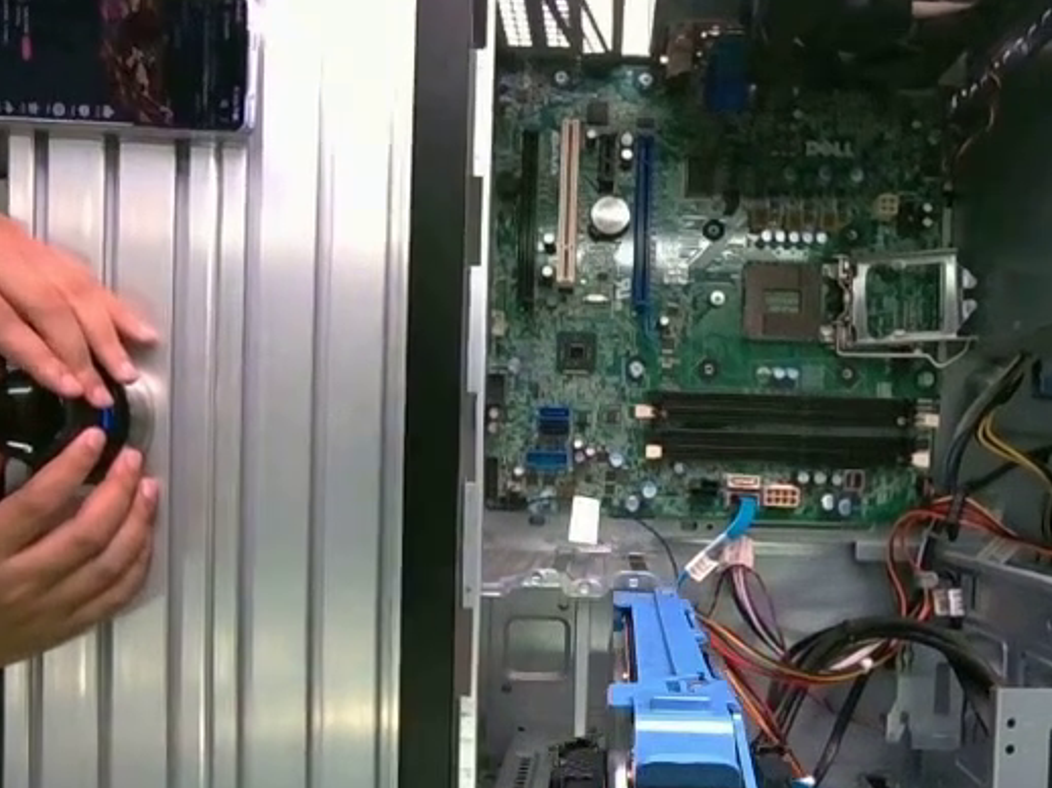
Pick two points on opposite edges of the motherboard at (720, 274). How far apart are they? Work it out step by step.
Actual size ≈ 22.5 cm
Endpoints: (712, 521), (726, 99)
Size in pixels = √((726 - 712)² + (521 - 99)²) = 422 px
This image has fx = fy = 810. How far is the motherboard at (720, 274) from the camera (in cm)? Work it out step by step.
Depth = focal length × actual size / size in pixels = 810 × 22.5 / 422 = 43.2 cm
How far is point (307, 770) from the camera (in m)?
0.45
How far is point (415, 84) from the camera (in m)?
0.27
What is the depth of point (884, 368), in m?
0.43
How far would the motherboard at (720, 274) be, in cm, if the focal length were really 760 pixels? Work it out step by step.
Depth = focal length × actual size / size in pixels = 760 × 22.5 / 422 = 40.5 cm
